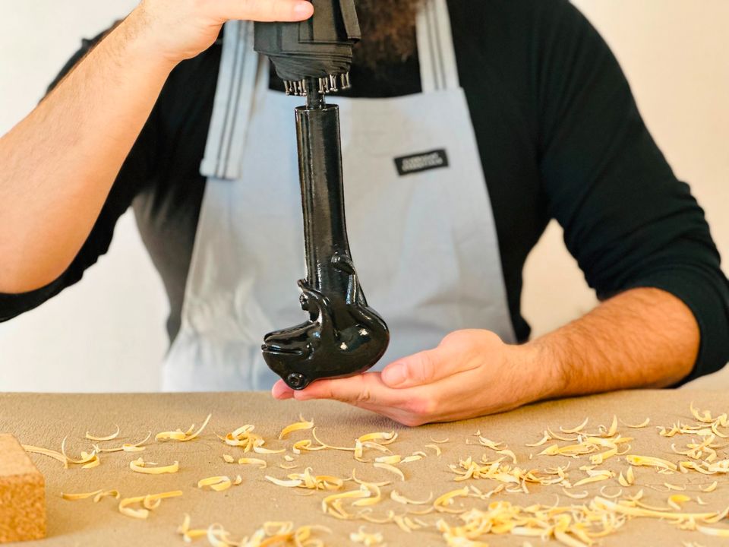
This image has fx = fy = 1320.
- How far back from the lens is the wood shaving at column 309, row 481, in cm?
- 77.0 centimeters
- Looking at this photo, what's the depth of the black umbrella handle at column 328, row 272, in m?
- 0.831 meters
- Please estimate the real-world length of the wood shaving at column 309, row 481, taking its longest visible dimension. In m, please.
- 0.046 meters
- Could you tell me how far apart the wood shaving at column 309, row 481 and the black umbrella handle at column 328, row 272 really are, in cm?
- 13.7 centimeters
